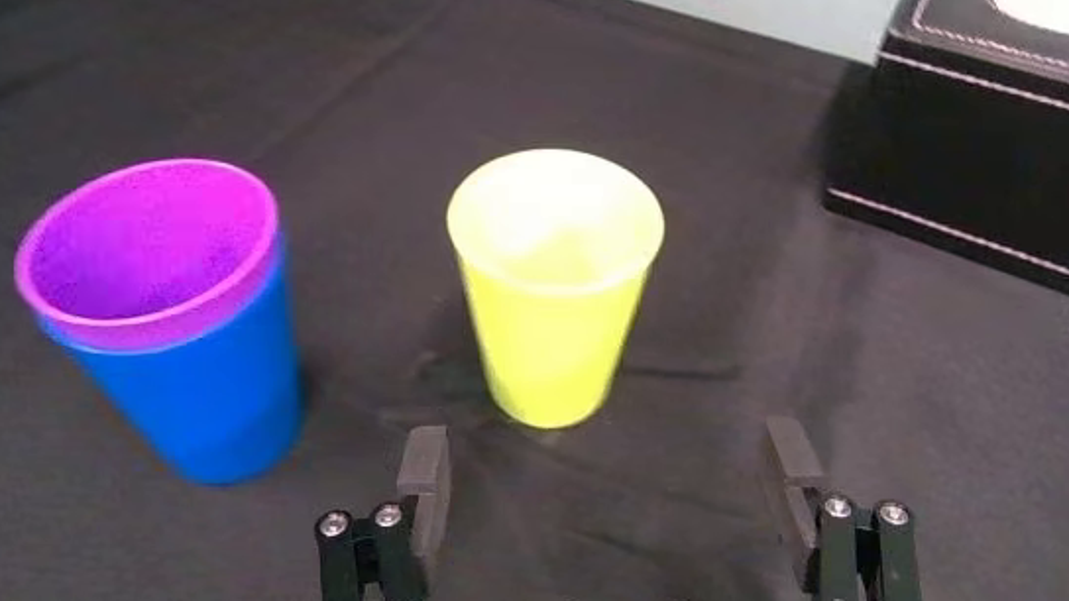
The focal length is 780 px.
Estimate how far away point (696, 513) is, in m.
0.252
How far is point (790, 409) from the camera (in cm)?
28.4
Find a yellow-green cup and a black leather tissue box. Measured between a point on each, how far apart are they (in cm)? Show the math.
Yellow-green cup: pixel (555, 228), depth: about 27.0 cm
Black leather tissue box: pixel (1005, 138), depth: about 30.8 cm
Difference across the image: about 18.4 cm
Depth difference = 30.8 - 27.0 = 3.8 cm
Distance = sqrt(difference across the image^2 + depth difference^2) = sqrt(18.4^2 + 3.8^2) = 18.8 cm
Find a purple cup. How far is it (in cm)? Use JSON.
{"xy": [144, 258], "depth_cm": 24.0}
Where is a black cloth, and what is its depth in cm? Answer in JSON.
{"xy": [136, 20], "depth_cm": 47.8}
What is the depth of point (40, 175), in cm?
36.5
